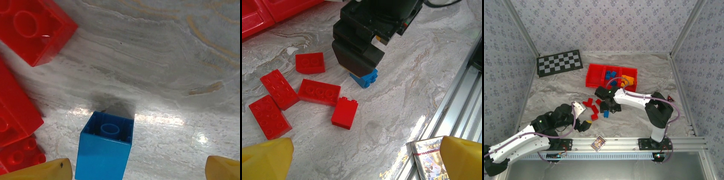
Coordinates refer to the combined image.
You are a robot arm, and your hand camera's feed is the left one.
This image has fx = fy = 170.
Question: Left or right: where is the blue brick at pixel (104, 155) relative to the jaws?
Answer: left

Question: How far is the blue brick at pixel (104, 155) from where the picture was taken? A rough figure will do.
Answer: 0.10 m

